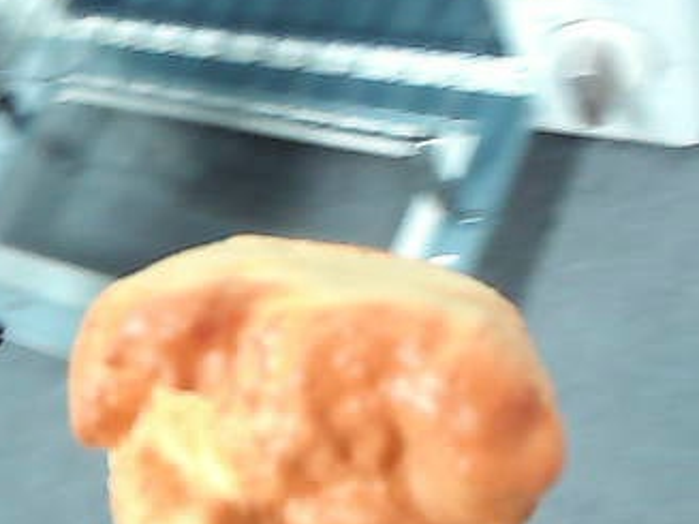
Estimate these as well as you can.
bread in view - Yes.
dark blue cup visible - No.
